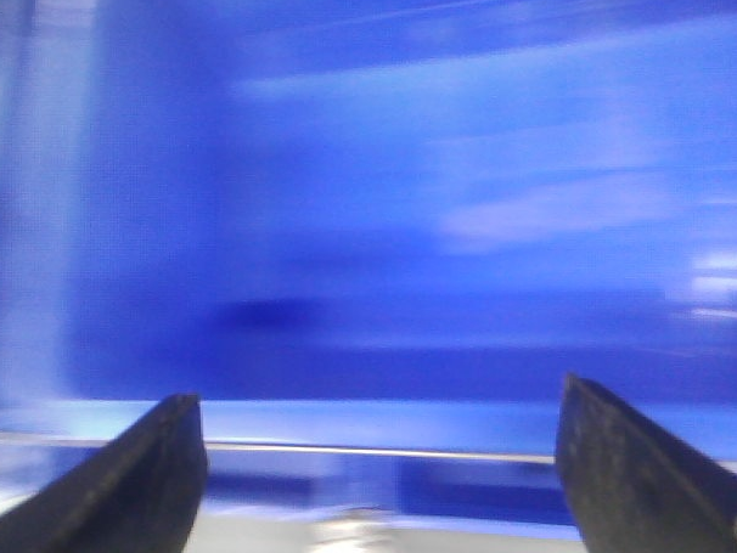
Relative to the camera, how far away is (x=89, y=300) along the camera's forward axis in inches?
10.76

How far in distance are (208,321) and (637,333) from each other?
0.800ft

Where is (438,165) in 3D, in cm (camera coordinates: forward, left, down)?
(38.1, -4.5, -7.1)

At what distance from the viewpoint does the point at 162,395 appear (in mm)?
306

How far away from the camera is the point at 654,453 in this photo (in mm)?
85

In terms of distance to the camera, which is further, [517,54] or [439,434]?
[517,54]

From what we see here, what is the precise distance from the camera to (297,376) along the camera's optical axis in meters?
0.37

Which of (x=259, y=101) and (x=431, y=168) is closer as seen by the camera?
(x=431, y=168)

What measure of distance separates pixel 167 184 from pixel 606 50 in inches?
10.74

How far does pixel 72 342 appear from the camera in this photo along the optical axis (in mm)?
263

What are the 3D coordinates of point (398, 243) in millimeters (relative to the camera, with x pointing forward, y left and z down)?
(375, -19, -21)

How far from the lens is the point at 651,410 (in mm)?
198

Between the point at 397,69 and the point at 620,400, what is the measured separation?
34.3 centimetres

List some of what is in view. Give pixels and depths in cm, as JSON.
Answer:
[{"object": "blurred blue crate wall", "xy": [409, 208], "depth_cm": 37.9}]

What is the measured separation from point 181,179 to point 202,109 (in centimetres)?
5.2

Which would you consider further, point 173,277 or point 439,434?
point 173,277

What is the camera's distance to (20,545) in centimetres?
6.9

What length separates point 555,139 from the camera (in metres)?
0.36
